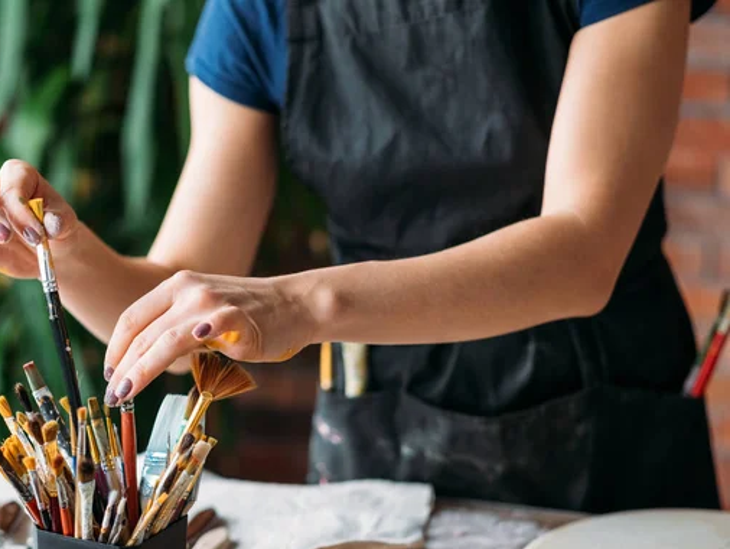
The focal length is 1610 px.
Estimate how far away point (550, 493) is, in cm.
146.9
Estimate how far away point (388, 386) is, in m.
1.534
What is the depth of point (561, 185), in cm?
130.4
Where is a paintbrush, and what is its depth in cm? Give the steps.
Location: (55, 312)
Edge pixels: (35, 200), (72, 419)
Size in the image = sqrt((72 - 35)^2 + (419 - 200)^2) = 222 px
Physical size: about 16.1 cm
Depth = focal length * physical size / size in the image = 1610 * 16.1 / 222 = 116.8 cm
